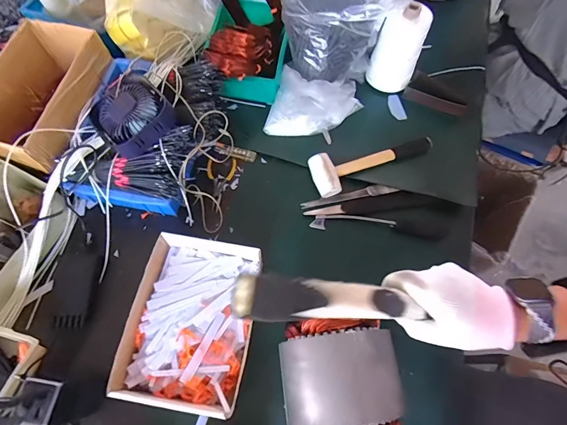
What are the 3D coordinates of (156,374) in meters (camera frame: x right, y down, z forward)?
(-0.182, 0.232, 0.493)

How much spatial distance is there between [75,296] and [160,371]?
8.15 inches

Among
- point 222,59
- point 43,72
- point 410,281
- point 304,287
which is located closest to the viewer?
point 304,287

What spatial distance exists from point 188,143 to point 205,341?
12.50 inches

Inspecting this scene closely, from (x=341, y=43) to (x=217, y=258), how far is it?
46.9 centimetres

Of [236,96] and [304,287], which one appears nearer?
[304,287]

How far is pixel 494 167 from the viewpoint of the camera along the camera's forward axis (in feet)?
3.52

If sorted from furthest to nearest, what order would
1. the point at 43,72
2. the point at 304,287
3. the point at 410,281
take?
the point at 43,72 → the point at 410,281 → the point at 304,287

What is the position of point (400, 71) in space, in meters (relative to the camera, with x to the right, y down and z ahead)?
(0.254, -0.307, 0.748)

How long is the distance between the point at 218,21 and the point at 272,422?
0.82 m

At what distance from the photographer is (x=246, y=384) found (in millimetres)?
535

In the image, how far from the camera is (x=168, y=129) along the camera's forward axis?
56.9 centimetres

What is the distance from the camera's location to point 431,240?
0.66m

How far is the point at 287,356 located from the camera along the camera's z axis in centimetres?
47.0

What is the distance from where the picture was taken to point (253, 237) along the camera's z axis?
25.86 inches

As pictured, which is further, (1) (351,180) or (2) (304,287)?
(1) (351,180)

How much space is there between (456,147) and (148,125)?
2.178 feet

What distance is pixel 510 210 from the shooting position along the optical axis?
1085 mm

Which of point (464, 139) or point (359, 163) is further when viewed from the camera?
point (464, 139)

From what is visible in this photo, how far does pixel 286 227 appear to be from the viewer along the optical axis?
656 millimetres

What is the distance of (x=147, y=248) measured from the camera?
652 mm

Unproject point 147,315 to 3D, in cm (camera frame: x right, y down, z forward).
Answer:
(-21.0, 15.9, 53.2)

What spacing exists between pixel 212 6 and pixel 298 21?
0.832 feet
